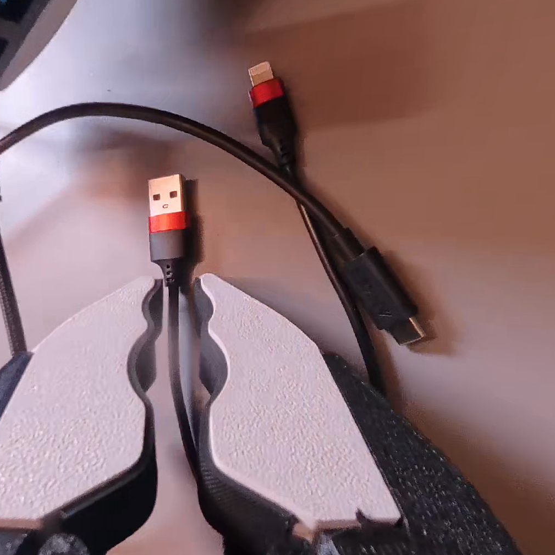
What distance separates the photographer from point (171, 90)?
152mm

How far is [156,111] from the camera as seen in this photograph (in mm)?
142

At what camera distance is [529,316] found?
0.134 m

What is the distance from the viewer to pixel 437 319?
5.38 inches

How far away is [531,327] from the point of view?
134mm

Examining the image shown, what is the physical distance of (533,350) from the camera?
13.3cm

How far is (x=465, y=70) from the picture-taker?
141mm

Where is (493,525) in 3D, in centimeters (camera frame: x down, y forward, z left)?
(3.6, 6.9, -2.9)

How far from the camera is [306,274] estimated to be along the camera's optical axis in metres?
0.142

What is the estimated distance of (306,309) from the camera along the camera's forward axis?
5.57 inches
